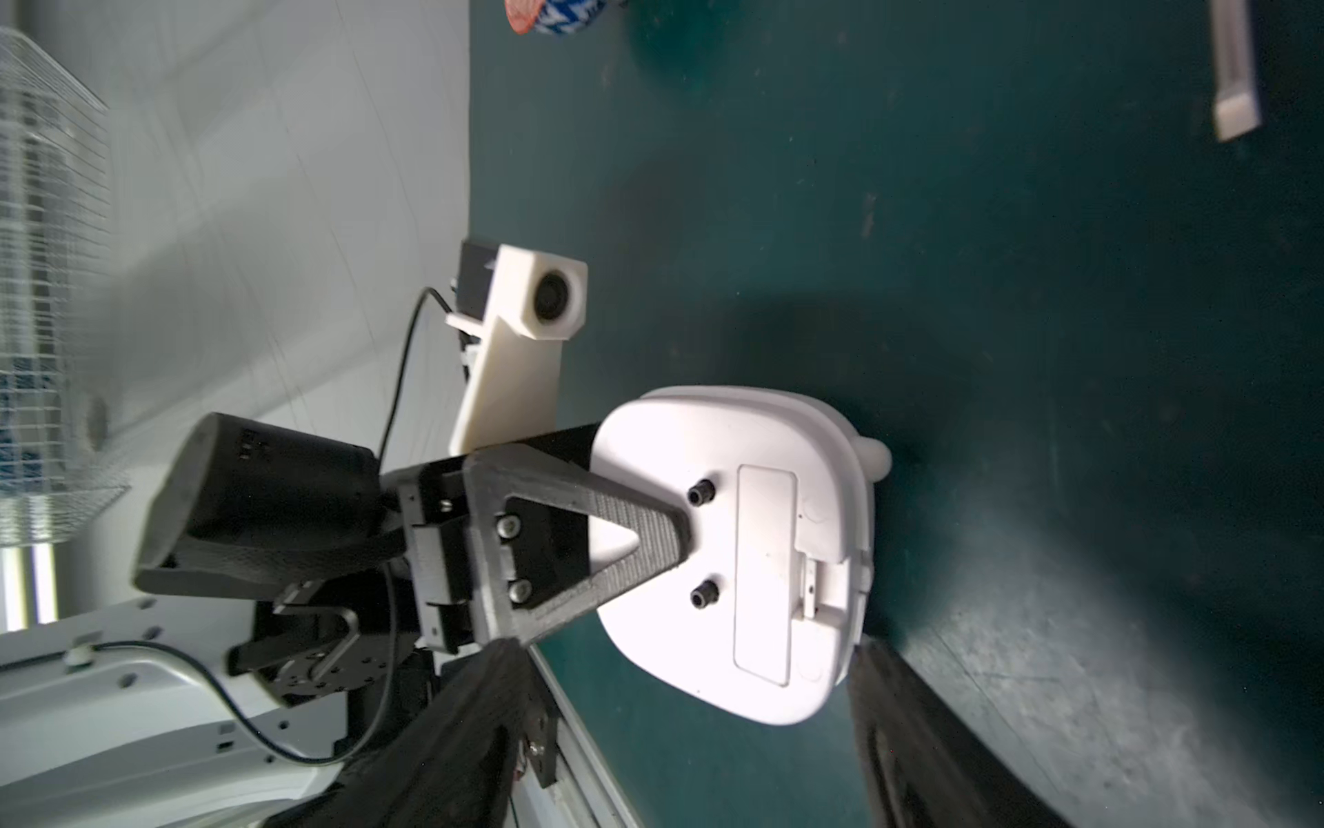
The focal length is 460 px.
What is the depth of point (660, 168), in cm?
25.2
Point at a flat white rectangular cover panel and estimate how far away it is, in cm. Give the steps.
Position in the image: (765, 566)
Opposite edges: (764, 679), (769, 469)
Size in the image = √((769 − 764)² + (679 − 469)²) = 210 px
True size ≈ 5.6 cm
Depth = focal length × true size / size in the image = 460 × 5.6 / 210 = 12.3 cm
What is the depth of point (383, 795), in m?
0.06
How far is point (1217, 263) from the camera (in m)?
0.09
